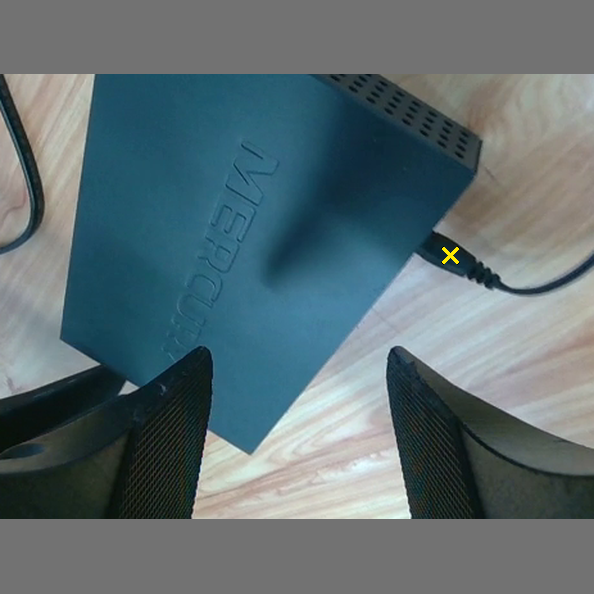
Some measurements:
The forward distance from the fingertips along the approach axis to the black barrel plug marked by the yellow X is 2 centimeters.
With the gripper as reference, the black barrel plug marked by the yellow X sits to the right.
